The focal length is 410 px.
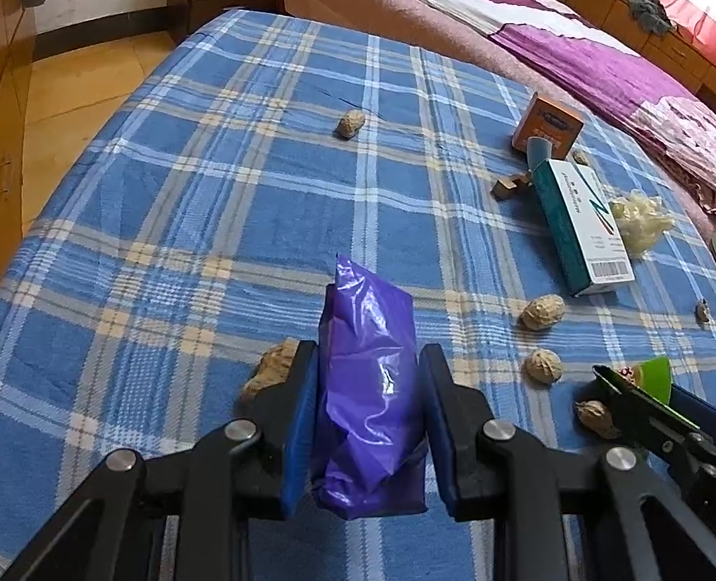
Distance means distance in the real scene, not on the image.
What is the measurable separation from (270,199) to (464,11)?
1.086 m

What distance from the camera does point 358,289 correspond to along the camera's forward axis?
122 mm

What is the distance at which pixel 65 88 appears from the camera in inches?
42.48

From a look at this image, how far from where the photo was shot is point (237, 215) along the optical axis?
0.196 m

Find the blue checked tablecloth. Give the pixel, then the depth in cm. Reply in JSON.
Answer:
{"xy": [221, 183], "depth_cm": 20.6}

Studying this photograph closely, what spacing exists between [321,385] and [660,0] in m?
3.789

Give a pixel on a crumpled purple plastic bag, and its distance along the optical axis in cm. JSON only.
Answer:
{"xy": [370, 394], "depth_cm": 10.2}

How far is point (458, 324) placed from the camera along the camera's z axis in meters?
0.189

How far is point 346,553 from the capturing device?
12.1 cm

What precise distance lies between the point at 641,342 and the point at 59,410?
309mm

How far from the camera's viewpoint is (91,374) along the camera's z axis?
0.132 metres

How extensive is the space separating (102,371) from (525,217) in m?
0.259

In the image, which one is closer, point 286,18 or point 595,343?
point 595,343

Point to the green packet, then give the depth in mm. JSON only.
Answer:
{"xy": [654, 375], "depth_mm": 178}

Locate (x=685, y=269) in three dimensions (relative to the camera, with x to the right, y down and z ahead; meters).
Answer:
(0.299, -0.011, 0.285)

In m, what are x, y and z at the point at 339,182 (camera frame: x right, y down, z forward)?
(-0.011, -0.062, 0.229)

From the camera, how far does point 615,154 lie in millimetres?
389

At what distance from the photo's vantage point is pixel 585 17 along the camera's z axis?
2270 mm

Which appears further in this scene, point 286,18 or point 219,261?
point 286,18

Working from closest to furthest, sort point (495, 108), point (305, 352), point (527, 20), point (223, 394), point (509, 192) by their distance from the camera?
point (305, 352) < point (223, 394) < point (509, 192) < point (495, 108) < point (527, 20)
